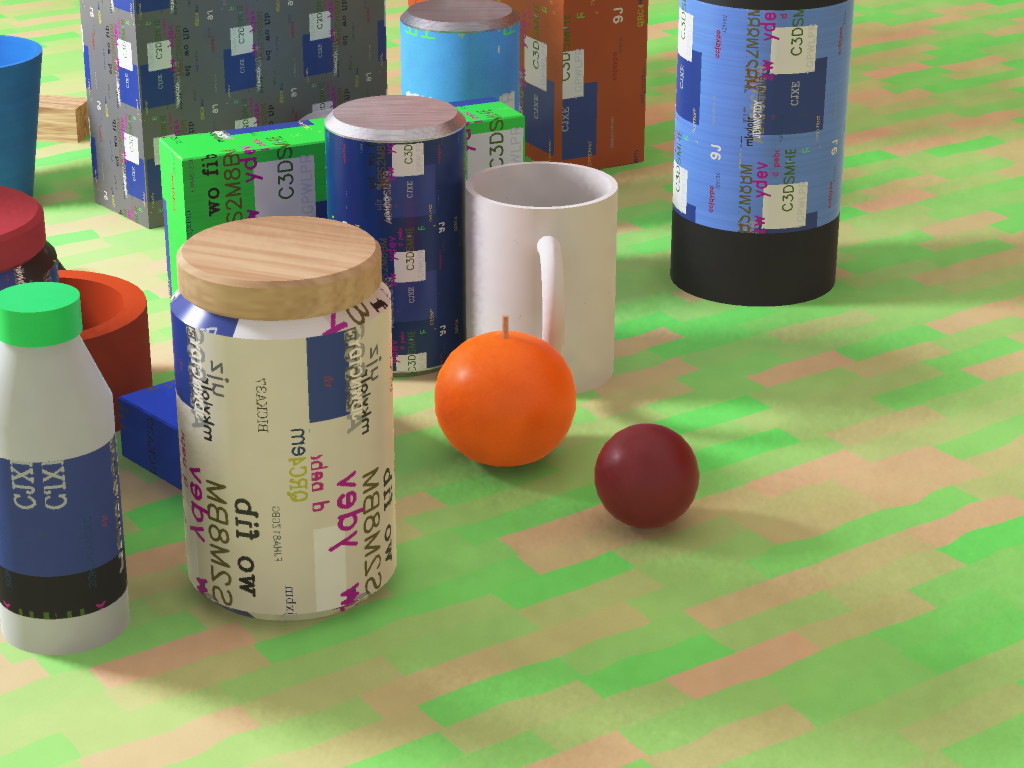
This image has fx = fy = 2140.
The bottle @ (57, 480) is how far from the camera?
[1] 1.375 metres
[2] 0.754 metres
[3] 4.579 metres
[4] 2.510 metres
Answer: 2
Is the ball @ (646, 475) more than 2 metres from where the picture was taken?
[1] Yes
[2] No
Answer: 2
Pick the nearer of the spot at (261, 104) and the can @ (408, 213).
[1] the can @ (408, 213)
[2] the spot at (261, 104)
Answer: 1
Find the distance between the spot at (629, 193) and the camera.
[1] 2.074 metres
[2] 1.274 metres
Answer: 2
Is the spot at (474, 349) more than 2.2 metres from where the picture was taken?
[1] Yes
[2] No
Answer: 2
